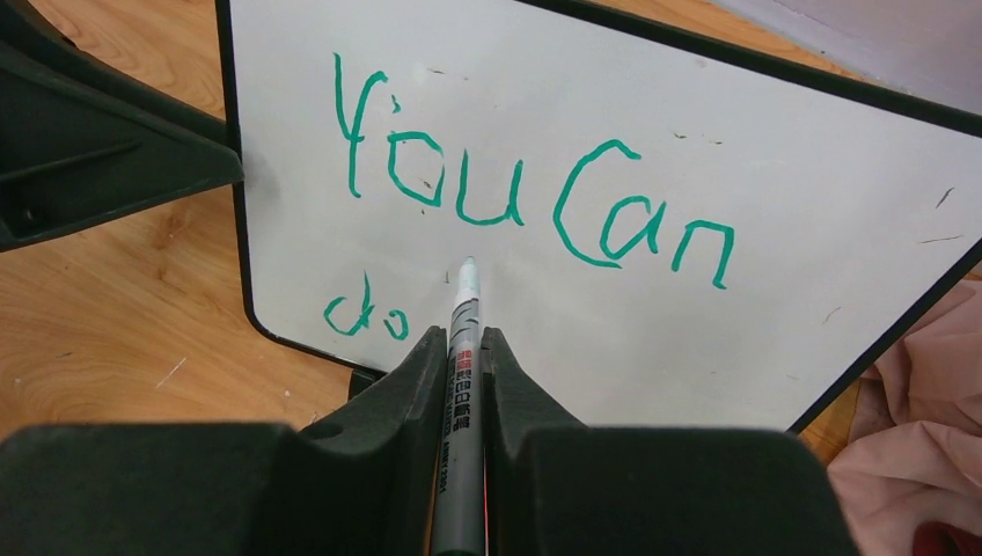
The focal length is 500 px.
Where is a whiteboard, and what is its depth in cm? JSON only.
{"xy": [796, 194], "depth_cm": 18.2}
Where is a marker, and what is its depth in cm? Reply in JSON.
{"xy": [459, 514], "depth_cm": 8.4}
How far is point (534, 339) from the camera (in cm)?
24.8
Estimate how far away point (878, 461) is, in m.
0.287
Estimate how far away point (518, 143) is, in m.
0.195
